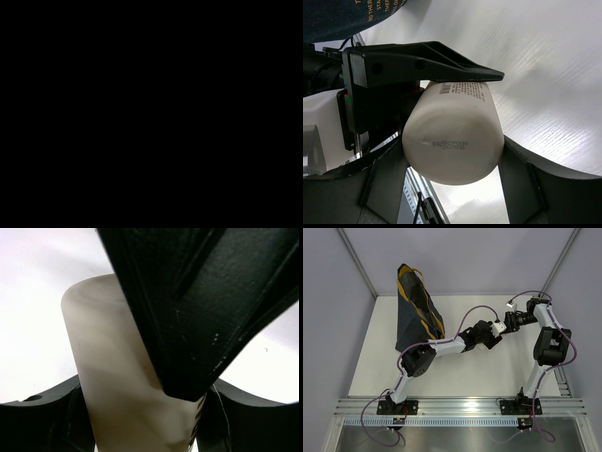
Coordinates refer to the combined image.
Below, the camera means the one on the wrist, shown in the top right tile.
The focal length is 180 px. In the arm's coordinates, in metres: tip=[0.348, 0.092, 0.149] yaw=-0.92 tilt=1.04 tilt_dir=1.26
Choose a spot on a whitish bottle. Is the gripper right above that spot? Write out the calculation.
Whitish bottle: at (452, 140)
Where the gripper would land: (525, 120)
Gap right in the image ≈ 0.028 m, after correcting for the viewing angle (in raw pixels, the point is left of the landing spot)
Gap up in the image ≈ 0.007 m, after correcting for the viewing angle (in raw pixels, the point is below the landing spot)
Image right, in the arm's axes = (cos(yaw), sin(yaw)) = (cos(-0.92), sin(-0.92)) = (0.606, -0.796)
Image up, in the arm's axes = (-sin(yaw), cos(yaw)) = (0.796, 0.606)
Move = gap right × image right + gap up × image up = 0.028 × (0.606, -0.796) + 0.007 × (0.796, 0.606) = (0.023, -0.018) m
Goal = tip + move = (0.348, 0.092) + (0.023, -0.018) = (0.371, 0.074) m
Distance to move = √(0.023² + (-0.018)²) = 0.029 m
Lined up (within 0.02 m)? 0.029 ≥ 0.02, so no
